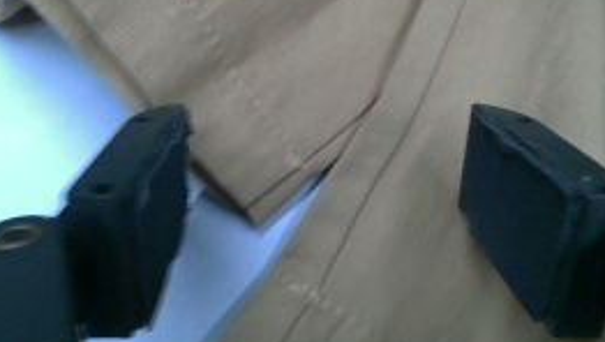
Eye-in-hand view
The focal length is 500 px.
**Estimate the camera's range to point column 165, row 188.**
I'd say 8.1 centimeters.

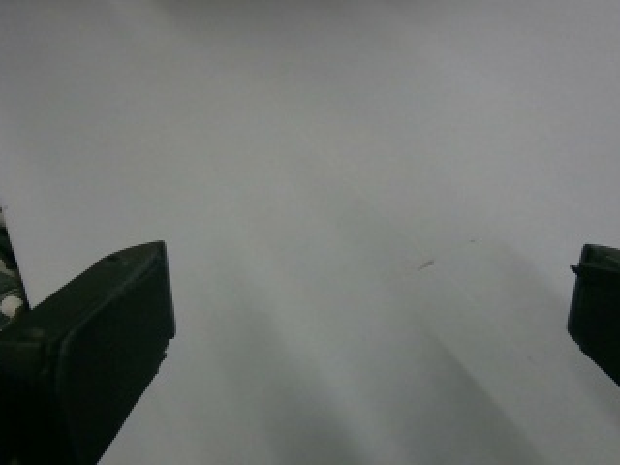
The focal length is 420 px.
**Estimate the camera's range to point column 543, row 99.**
I'd say 18.7 centimeters.

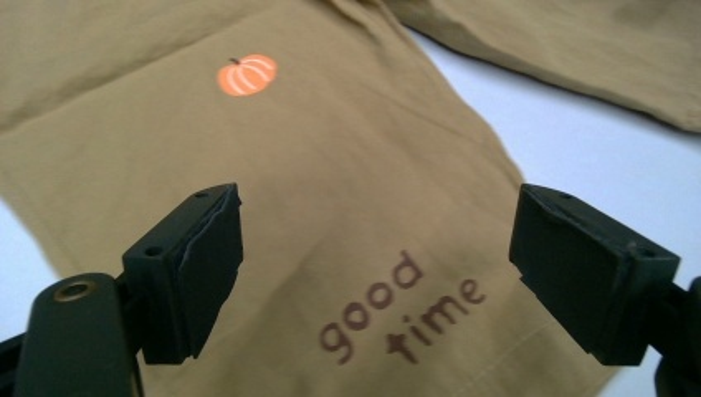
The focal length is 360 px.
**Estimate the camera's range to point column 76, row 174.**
I'd say 14.2 centimeters.

